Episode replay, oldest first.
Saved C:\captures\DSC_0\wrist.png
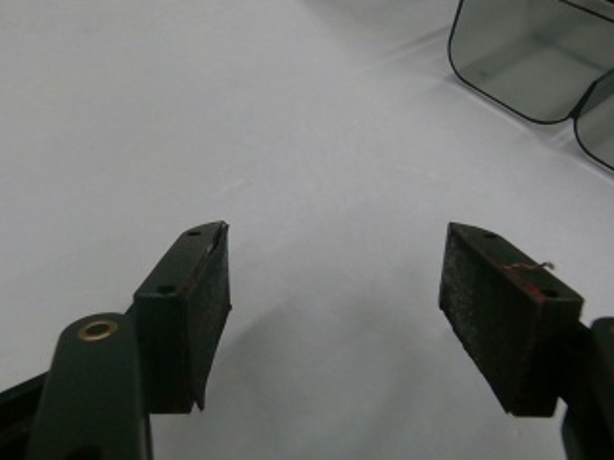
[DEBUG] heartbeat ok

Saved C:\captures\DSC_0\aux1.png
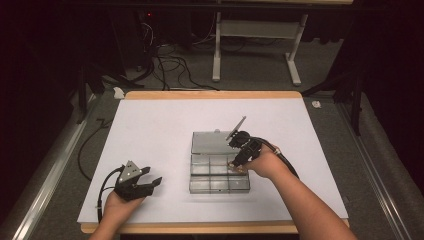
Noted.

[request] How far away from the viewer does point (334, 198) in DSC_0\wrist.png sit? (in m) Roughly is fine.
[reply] 0.15 m
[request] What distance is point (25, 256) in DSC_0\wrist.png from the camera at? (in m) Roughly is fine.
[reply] 0.13 m
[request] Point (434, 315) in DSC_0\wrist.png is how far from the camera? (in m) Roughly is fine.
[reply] 0.12 m
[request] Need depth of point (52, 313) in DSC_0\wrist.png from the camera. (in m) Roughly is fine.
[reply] 0.12 m
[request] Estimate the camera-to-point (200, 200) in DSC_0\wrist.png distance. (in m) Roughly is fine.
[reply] 0.14 m
